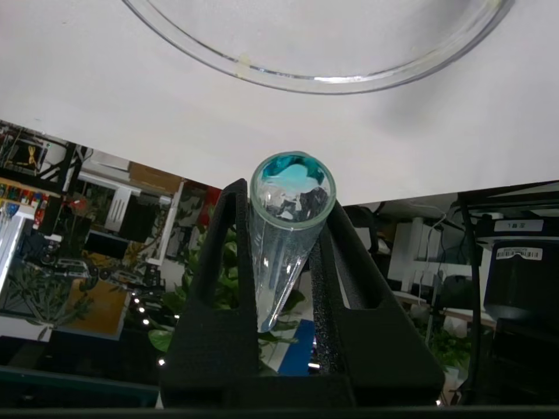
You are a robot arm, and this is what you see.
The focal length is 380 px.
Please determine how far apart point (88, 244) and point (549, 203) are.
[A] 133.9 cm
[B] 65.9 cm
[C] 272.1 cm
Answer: C
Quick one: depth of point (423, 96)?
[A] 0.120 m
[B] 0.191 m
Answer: B
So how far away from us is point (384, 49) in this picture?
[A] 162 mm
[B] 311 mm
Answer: A
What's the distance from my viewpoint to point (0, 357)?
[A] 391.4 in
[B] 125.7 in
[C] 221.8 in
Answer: B
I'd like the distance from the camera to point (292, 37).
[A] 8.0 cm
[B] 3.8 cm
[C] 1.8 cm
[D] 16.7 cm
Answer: D
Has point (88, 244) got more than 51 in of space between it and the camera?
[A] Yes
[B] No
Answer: A
